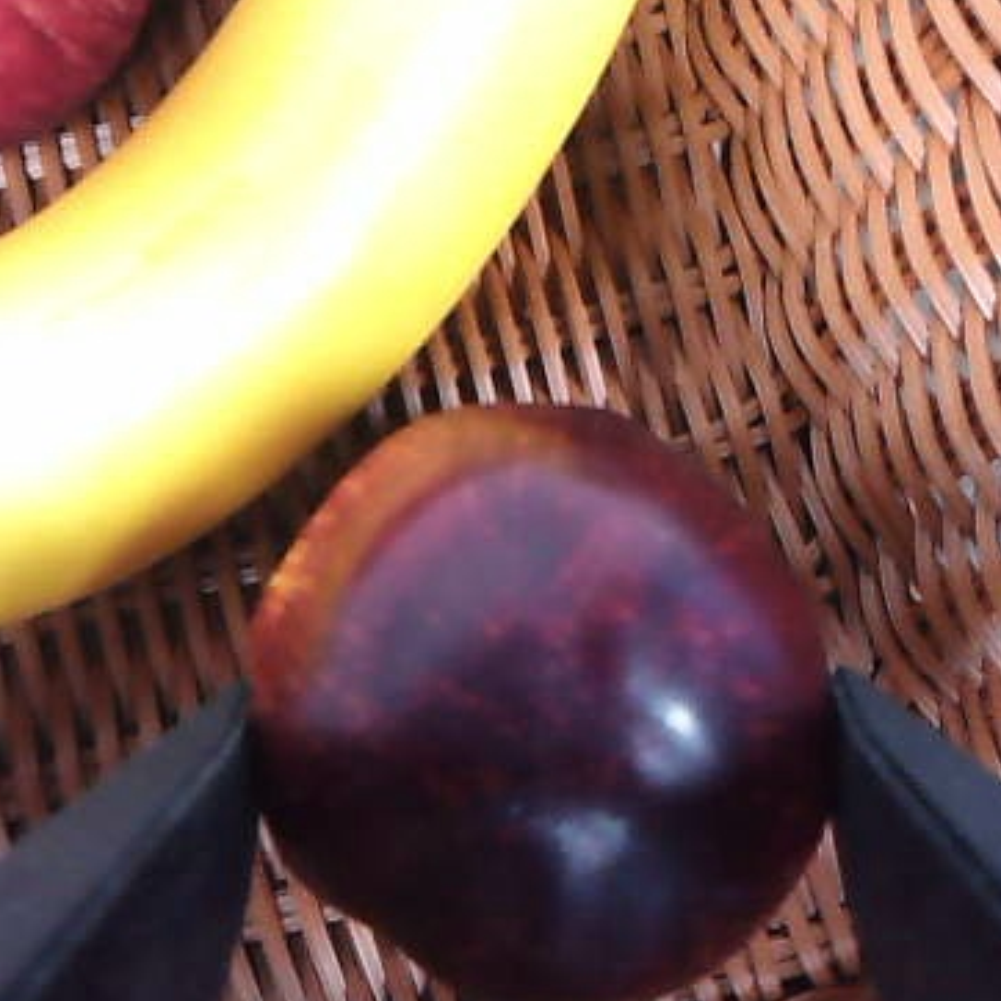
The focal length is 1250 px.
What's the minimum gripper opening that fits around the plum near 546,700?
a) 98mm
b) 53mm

b

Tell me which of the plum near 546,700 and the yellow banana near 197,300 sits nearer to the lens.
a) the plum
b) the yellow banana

a

